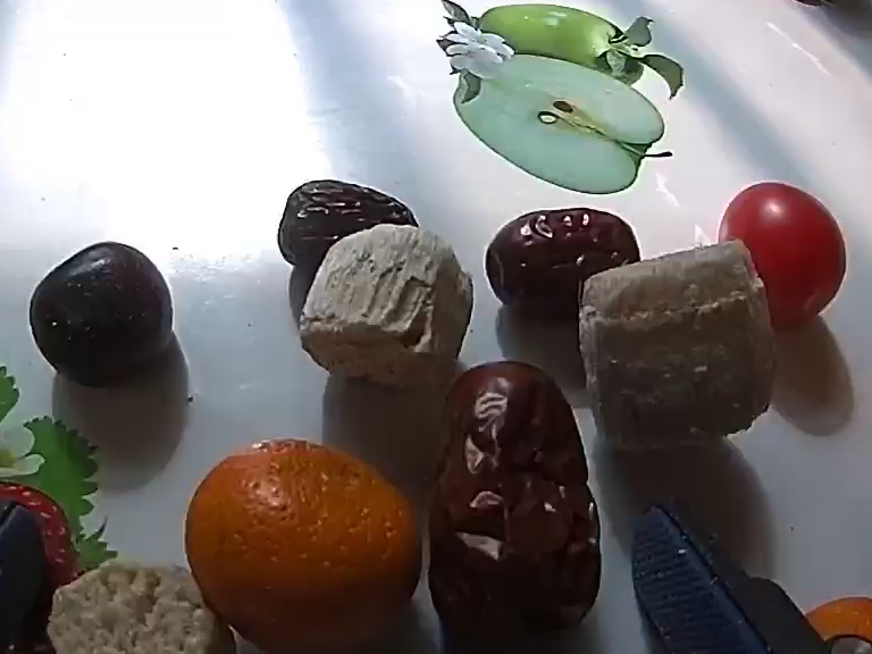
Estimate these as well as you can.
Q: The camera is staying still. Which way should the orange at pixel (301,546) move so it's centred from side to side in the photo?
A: Right
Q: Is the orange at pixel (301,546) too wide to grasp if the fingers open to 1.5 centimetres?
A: Yes
